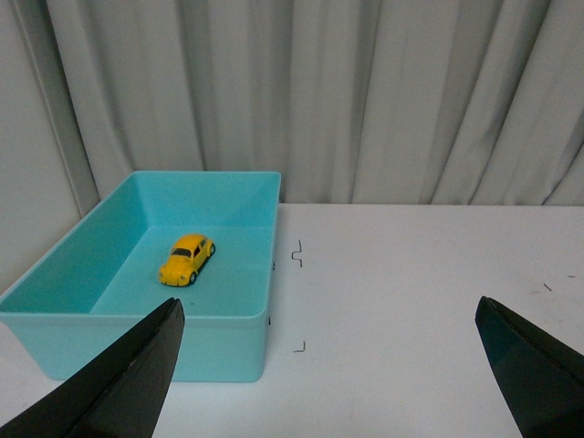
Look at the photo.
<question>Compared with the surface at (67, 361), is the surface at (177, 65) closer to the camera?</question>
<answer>Nope.</answer>
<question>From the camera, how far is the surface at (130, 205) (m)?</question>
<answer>Approx. 0.553m.</answer>
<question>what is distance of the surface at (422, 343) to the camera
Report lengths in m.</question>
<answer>Approx. 0.416m.</answer>
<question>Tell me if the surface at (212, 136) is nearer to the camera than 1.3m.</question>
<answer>Yep.</answer>
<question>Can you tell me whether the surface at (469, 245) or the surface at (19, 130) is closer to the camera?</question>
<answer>The surface at (19, 130).</answer>
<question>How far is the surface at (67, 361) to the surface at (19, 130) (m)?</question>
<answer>Approx. 0.334m.</answer>
